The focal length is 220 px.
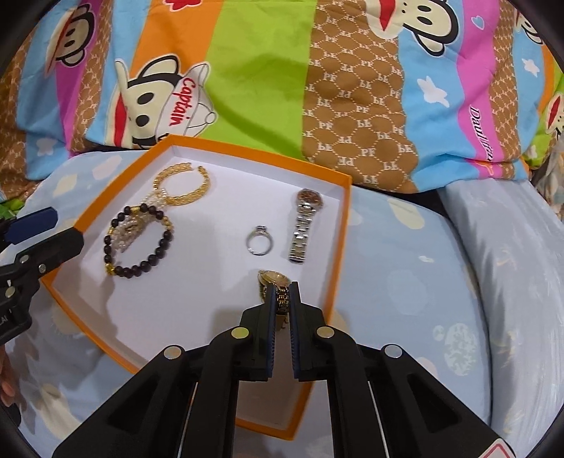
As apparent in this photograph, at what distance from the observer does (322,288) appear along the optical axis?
0.488 feet

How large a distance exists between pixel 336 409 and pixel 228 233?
149 mm

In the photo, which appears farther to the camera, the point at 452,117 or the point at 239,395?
the point at 452,117

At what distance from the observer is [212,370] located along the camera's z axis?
5.8 centimetres

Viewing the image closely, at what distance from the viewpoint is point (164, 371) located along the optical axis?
5.5 centimetres

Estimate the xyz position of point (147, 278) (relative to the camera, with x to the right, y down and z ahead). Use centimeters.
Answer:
(-10.2, 3.1, 13.9)

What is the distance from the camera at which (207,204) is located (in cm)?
18.9

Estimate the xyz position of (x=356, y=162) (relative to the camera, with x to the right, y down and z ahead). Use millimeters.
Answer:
(87, -88, 239)

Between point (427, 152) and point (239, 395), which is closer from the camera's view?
point (239, 395)

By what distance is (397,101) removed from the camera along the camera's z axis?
0.779ft

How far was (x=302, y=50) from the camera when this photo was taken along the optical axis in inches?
8.43

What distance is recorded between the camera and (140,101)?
225 millimetres

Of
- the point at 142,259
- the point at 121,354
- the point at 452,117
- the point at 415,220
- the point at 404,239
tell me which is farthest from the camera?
the point at 452,117

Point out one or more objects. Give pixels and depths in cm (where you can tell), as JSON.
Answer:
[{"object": "gold watch", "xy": [276, 282]}, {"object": "orange tray", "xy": [343, 225], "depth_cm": 16.1}]

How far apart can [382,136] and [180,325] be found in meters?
0.280

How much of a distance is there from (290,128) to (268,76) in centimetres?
8.3

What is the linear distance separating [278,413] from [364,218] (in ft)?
0.583

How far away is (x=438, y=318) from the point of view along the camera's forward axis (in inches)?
5.55
